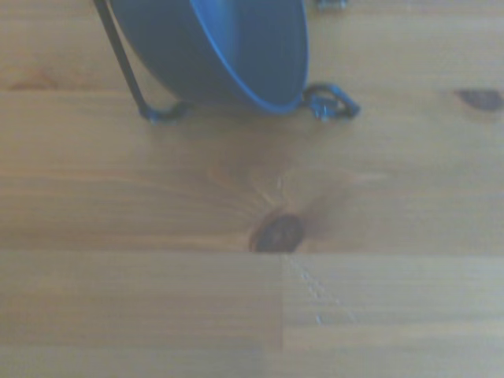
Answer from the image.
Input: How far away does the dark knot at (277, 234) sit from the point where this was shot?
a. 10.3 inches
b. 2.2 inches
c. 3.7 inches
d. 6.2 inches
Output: a. 10.3 inches
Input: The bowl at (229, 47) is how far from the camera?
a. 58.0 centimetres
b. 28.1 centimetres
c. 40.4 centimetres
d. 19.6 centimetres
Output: b. 28.1 centimetres
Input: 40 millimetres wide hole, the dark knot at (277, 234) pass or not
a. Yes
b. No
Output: a. Yes
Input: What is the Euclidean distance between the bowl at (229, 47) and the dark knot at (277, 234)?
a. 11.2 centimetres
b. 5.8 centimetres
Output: a. 11.2 centimetres
